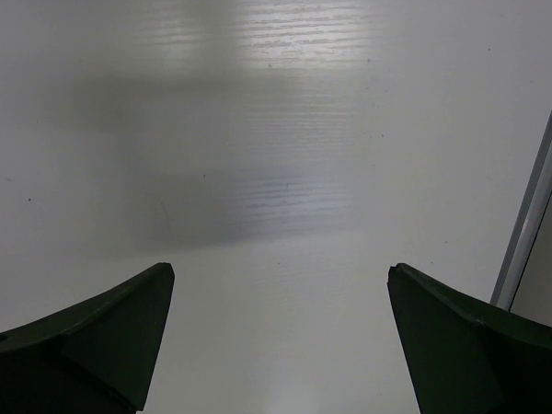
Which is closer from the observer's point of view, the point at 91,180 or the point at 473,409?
the point at 473,409

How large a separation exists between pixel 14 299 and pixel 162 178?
0.436 ft

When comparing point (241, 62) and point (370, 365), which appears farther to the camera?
point (370, 365)

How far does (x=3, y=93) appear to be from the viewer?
7.30 inches

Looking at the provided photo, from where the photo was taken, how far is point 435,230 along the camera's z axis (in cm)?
26.4

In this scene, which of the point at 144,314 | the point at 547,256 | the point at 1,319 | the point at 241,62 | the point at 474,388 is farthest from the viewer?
the point at 547,256

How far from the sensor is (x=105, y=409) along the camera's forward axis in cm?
9.2

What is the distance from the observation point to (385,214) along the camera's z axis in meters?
0.251

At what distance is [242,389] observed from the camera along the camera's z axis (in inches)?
12.31

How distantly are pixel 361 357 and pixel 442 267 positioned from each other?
0.357 ft

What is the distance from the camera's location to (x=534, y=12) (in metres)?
0.204

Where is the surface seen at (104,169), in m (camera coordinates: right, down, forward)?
(-0.098, -0.021, 0.210)

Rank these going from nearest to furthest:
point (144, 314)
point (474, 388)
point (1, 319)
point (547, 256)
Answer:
1. point (474, 388)
2. point (144, 314)
3. point (1, 319)
4. point (547, 256)

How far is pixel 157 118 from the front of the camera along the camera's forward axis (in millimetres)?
201

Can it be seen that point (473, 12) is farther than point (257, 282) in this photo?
No

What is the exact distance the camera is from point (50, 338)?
74 mm

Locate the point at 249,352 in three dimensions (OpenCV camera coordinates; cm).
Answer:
(-2.1, 11.9, 29.4)

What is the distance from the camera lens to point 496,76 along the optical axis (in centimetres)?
21.8

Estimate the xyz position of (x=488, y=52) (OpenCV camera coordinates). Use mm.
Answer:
(126, -91, 211)

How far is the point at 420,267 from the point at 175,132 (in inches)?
8.07

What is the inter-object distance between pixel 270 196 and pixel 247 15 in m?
0.103

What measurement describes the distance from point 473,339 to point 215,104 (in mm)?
169

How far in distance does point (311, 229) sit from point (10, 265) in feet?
0.632
